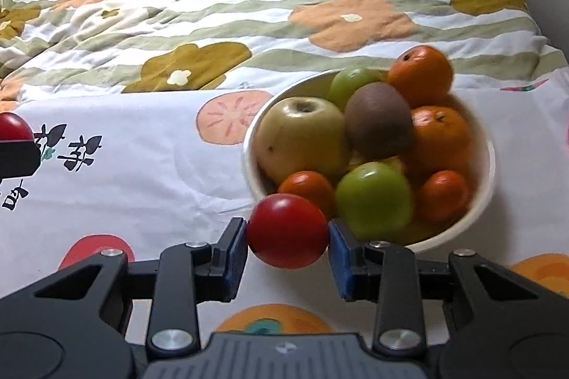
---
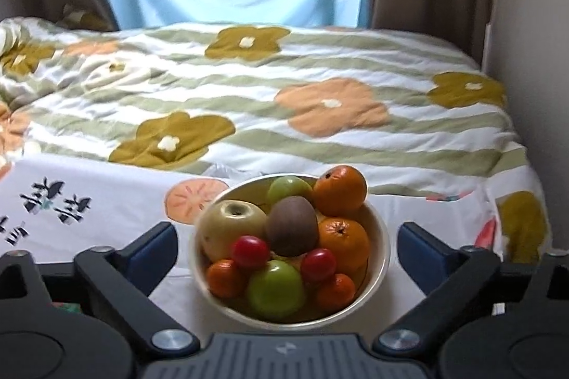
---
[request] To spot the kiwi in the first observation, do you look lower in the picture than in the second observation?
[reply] No
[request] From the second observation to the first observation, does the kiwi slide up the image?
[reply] Yes
